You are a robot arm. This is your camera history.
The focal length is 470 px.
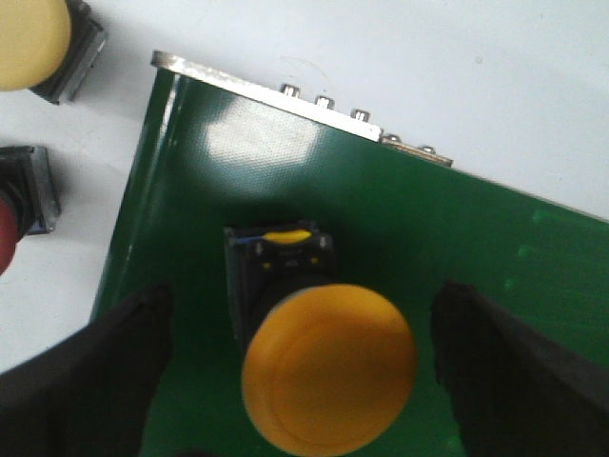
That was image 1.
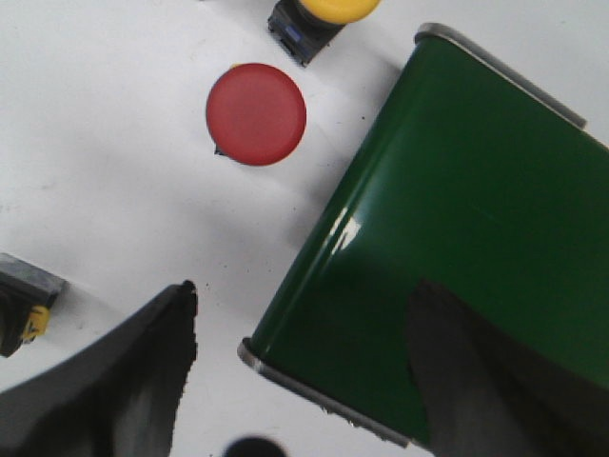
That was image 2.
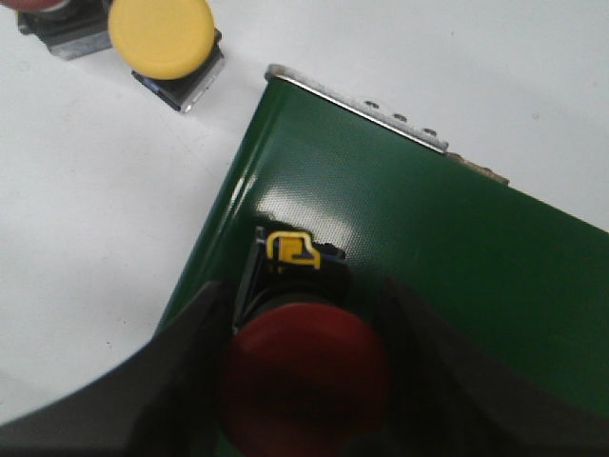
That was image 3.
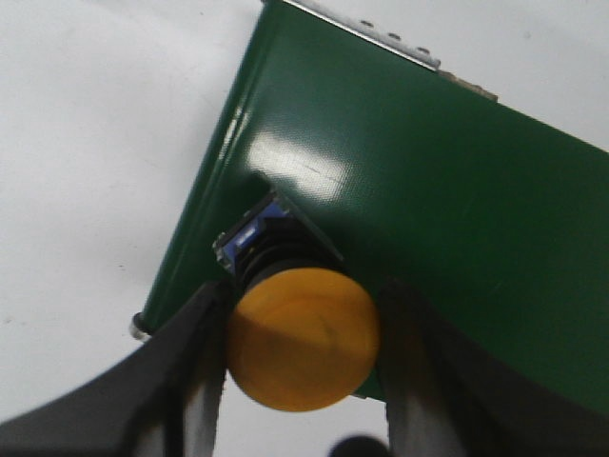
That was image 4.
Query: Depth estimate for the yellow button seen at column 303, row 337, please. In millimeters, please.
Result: roughly 109 mm
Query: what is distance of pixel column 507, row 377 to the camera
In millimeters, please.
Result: roughly 78 mm
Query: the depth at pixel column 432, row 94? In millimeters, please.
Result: roughly 205 mm
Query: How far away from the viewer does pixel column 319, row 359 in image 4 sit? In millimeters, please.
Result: roughly 110 mm
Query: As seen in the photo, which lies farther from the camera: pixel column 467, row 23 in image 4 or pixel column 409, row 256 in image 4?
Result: pixel column 467, row 23 in image 4
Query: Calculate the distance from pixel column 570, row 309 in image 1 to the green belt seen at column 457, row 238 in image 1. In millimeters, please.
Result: roughly 69 mm
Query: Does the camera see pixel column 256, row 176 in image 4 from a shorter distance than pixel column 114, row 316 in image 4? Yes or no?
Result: yes
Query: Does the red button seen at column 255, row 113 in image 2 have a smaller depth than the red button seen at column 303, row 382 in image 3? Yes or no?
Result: no
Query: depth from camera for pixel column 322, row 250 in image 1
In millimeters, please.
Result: roughly 140 mm
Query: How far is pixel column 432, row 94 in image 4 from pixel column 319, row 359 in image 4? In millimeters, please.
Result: roughly 137 mm
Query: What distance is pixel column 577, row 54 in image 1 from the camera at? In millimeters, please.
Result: roughly 265 mm
